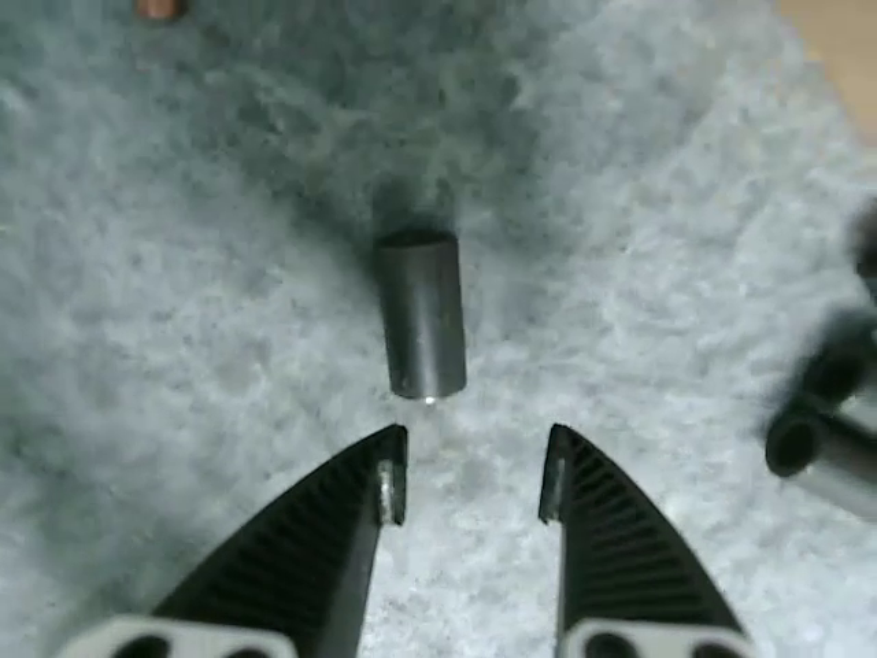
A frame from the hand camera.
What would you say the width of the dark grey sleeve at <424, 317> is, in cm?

around 2 centimeters

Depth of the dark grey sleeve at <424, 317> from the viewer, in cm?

around 13 centimeters

